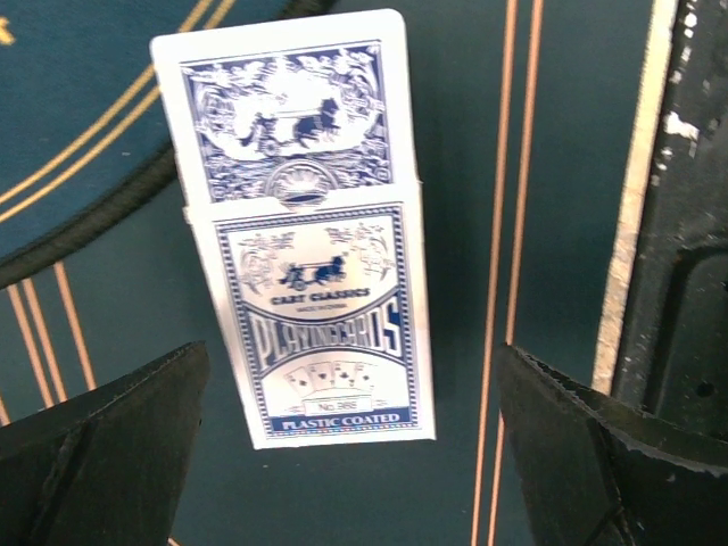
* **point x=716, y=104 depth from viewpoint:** 14.2 cm
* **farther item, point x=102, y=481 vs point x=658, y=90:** point x=658, y=90
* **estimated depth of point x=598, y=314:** 16.9 cm
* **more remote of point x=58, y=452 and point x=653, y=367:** point x=653, y=367
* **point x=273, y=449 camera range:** 19.6 cm
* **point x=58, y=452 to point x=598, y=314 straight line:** 16.0 cm
